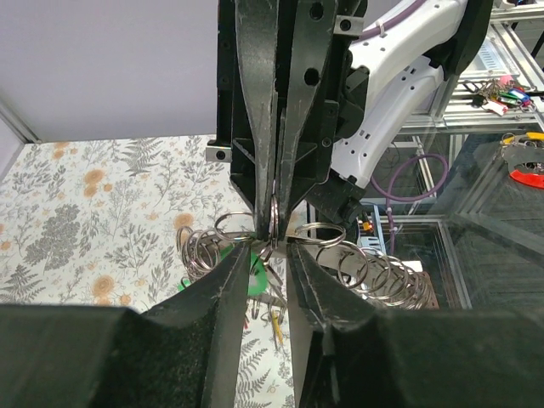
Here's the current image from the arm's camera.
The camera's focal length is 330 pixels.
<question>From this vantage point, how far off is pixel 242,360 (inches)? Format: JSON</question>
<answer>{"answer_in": 19.5}</answer>
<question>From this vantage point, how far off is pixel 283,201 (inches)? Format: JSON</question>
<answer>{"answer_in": 5.5}</answer>
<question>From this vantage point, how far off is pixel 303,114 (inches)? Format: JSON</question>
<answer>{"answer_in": 5.9}</answer>
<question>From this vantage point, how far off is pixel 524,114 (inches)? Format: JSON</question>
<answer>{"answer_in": 29.2}</answer>
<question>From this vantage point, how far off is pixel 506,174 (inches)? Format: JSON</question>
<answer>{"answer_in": 25.6}</answer>
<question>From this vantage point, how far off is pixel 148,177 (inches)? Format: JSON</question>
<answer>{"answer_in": 28.6}</answer>
